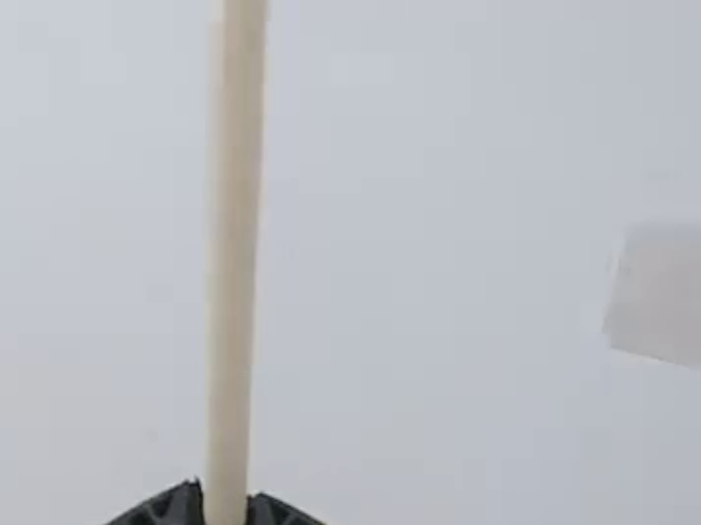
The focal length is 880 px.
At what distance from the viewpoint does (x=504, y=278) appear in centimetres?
40.7

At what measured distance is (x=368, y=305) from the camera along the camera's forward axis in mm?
418

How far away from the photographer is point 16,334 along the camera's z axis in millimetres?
447

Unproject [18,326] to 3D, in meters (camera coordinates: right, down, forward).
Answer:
(-0.173, 0.033, 0.447)

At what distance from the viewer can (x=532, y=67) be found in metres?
0.407

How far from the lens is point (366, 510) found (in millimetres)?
413

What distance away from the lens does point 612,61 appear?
0.401 metres

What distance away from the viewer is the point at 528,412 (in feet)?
1.314

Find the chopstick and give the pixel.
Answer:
[231, 217]

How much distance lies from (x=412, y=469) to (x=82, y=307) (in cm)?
18.3

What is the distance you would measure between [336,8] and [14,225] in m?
0.194

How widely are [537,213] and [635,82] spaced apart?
0.218ft

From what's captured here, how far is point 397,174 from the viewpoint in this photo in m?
0.418

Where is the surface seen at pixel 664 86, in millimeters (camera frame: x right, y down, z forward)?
(131, -73, 397)

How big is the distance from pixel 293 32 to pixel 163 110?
0.074m
